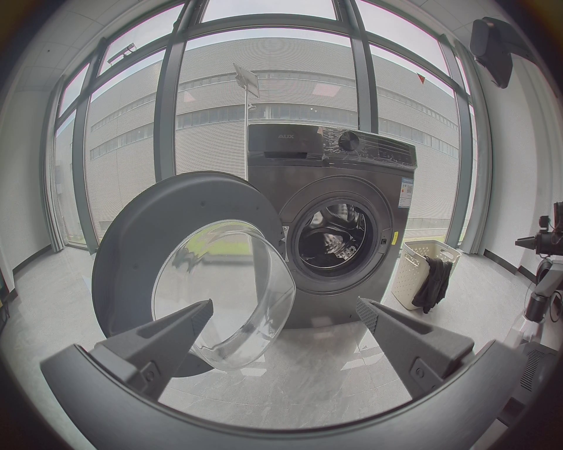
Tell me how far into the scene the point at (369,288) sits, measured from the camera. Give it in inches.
Looks like 22.8 inches.
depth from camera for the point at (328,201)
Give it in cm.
I'd estimate 45.7 centimeters.
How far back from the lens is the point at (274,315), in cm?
Estimated at 33.3 centimeters.
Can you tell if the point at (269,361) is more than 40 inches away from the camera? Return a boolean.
false
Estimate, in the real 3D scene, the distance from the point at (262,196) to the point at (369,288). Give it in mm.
Roughly 600 millimeters.
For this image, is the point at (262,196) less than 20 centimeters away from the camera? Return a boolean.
false
